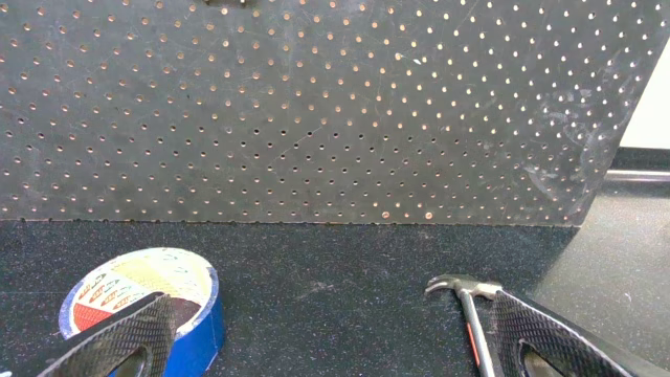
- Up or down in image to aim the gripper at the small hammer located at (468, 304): Down.
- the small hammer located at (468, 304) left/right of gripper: Right.
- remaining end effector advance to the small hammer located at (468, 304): 138 mm.
